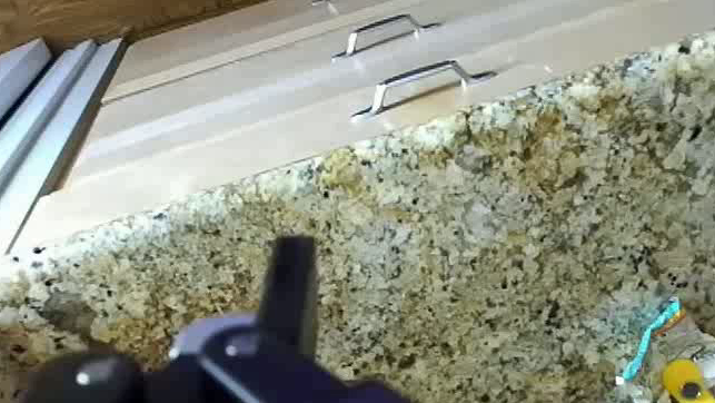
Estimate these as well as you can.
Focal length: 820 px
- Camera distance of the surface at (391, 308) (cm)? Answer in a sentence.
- Measured from the camera, the surface at (391, 308) is 64.0 cm away.
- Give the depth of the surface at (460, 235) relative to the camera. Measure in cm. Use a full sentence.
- The distance between the camera and the surface at (460, 235) comes out to 62.3 cm.
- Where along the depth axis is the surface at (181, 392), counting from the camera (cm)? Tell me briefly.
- The surface at (181, 392) is at a depth of 11.3 cm.
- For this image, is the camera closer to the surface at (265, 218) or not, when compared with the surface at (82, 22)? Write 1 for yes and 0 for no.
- 1
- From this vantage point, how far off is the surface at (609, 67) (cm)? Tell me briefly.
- The depth of the surface at (609, 67) is 59.4 cm.
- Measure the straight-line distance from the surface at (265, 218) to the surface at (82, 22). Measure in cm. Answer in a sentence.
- A straight line from the surface at (265, 218) to the surface at (82, 22) would be 96.7 cm long.
